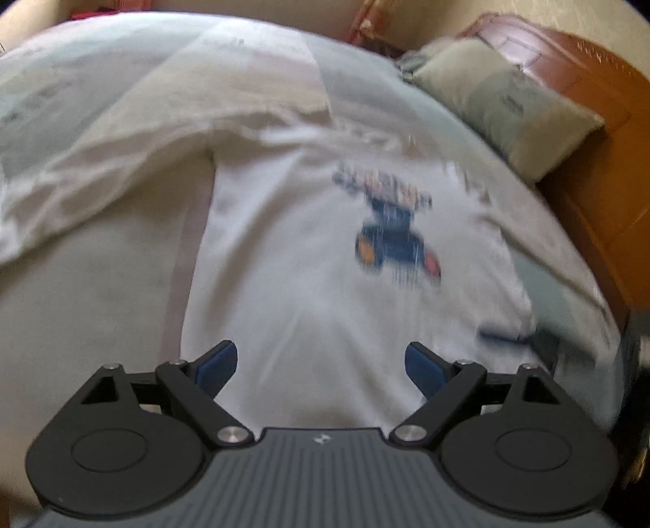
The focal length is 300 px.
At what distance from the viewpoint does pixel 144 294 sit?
19.3 centimetres

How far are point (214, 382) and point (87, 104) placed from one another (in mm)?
447

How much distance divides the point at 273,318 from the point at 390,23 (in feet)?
8.208

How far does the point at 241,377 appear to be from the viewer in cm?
18.4

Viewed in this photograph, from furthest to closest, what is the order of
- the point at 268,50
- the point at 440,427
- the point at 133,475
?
the point at 268,50 > the point at 440,427 > the point at 133,475

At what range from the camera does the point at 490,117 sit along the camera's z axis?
73.4 centimetres

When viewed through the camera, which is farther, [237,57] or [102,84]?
[237,57]

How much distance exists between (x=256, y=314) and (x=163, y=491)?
0.575 ft

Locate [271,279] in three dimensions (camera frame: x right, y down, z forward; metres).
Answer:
(-0.039, 0.005, 0.236)

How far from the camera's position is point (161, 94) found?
347 mm

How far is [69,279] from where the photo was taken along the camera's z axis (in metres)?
0.172

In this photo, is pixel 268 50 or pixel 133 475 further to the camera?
pixel 268 50

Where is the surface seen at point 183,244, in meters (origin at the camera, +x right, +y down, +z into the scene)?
(-0.112, -0.023, 0.229)

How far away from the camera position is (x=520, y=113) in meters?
0.651

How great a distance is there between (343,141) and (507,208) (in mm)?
367

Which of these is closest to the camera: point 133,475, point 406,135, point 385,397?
point 133,475

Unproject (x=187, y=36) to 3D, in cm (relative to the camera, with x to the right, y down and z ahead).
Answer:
(-36.1, -64.1, 57.1)

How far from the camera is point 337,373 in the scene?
208mm

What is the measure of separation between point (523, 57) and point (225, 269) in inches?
57.24

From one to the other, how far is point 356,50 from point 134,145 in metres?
1.259

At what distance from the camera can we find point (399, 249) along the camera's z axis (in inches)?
12.26

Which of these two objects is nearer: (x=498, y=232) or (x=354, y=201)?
(x=354, y=201)

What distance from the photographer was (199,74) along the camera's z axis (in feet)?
1.389
